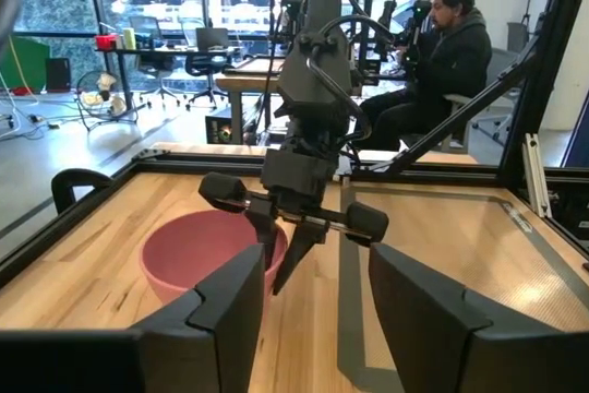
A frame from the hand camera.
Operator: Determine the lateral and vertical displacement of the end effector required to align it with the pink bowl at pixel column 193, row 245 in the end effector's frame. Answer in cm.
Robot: You'd move 11.9 cm to the left and 13.2 cm down.
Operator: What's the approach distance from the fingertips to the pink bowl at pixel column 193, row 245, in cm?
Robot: 26.7 cm more.
